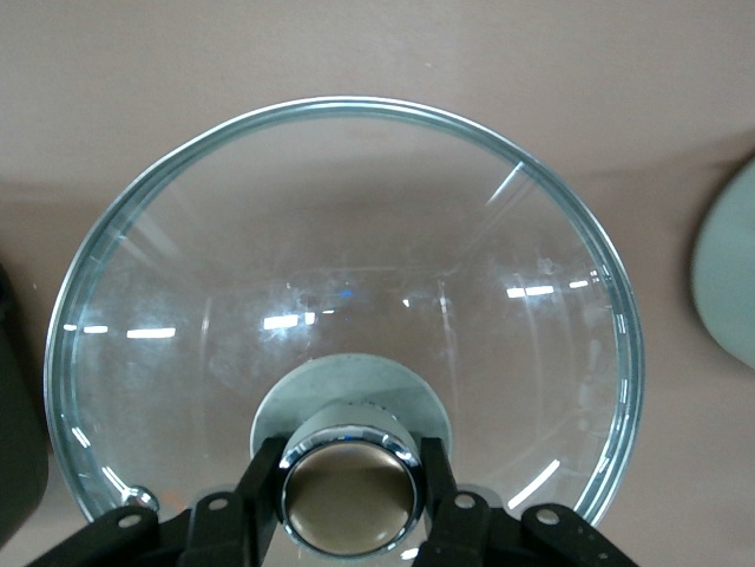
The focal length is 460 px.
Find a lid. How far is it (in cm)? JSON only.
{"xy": [339, 225], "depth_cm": 35.7}
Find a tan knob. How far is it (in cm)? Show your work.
Pixel: (349, 490)
Opposite edges: (288, 518), (408, 478)
Size in pixels = sqrt((408 - 288)^2 + (518 - 478)^2) = 126 px
Actual size ≈ 3.6 cm
Depth = focal length * actual size / size in pixels = 460 * 3.6 / 126 = 13.1 cm
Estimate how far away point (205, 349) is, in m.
0.246
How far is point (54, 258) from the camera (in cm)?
45.2
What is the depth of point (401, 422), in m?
0.155
